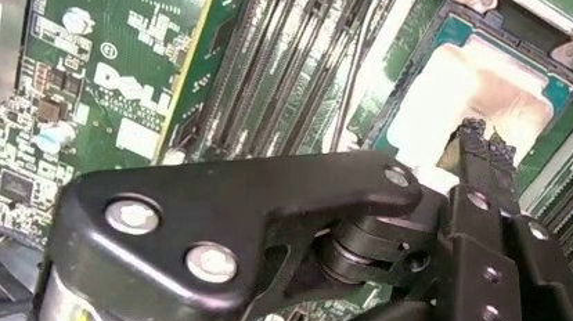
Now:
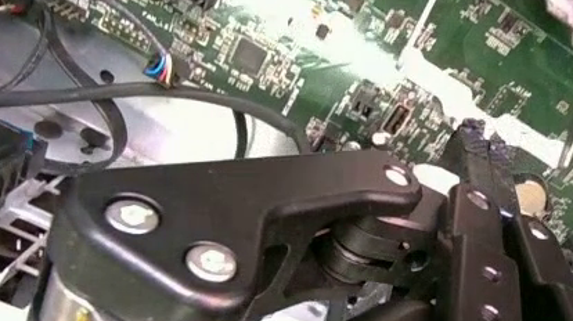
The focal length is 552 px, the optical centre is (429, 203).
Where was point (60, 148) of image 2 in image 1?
out of view
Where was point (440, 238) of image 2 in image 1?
on the gripper
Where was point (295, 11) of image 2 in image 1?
hidden
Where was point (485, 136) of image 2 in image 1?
on the gripper
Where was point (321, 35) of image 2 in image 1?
hidden
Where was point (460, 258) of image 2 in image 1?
on the gripper
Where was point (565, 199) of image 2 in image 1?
out of view
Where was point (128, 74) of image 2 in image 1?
hidden
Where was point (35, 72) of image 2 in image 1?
out of view
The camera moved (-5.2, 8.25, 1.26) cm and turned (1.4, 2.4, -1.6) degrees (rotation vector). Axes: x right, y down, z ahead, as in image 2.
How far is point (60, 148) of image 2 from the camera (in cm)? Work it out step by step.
Match in image 1: out of view, so can't triangulate
Depth ≈ 23.5 cm
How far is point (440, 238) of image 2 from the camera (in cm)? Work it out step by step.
Match in image 1: it moves with the camera, so can't triangulate
Depth ≈ 10.8 cm
